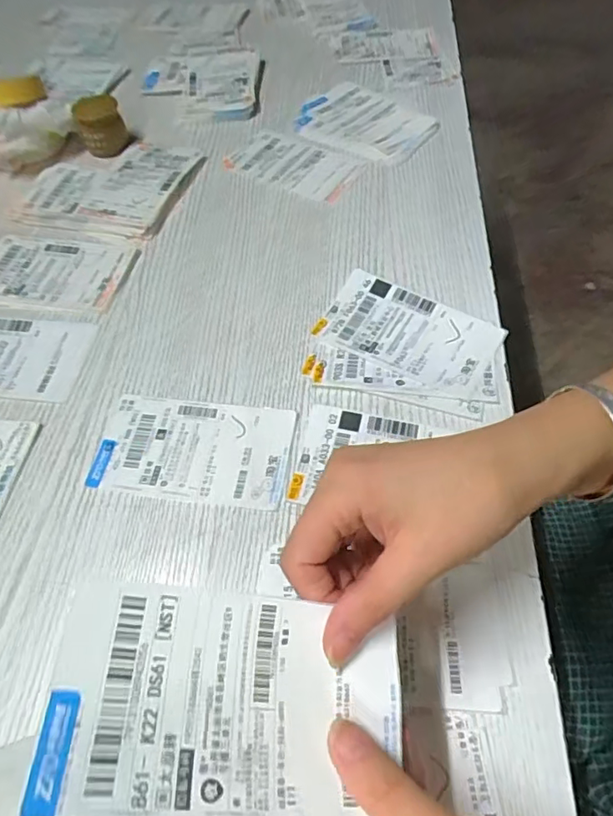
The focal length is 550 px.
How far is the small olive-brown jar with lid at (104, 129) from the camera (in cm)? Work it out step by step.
Edge pixels: (87, 96), (112, 157)
Physical size ≈ 6.7 cm
Size in the image = √((112 − 87)² + (157 − 96)²) = 66 px
Distance from the camera = focal length × physical size ÷ size in the image = 550 × 6.7 ÷ 66 = 55.8 cm
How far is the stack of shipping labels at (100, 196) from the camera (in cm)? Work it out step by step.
Edge pixels: (19, 218), (205, 157)
Physical size ≈ 19.0 cm
Size in the image = √((205 − 19)² + (218 − 157)²) = 196 px
Distance from the camera = focal length × physical size ÷ size in the image = 550 × 19.0 ÷ 196 = 53.3 cm
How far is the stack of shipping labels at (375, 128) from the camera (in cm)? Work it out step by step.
Edge pixels: (304, 103), (423, 143)
Physical size ≈ 13.2 cm
Size in the image = √((423 − 304)² + (143 − 103)²) = 126 px
Distance from the camera = focal length × physical size ÷ size in the image = 550 × 13.2 ÷ 126 = 57.6 cm
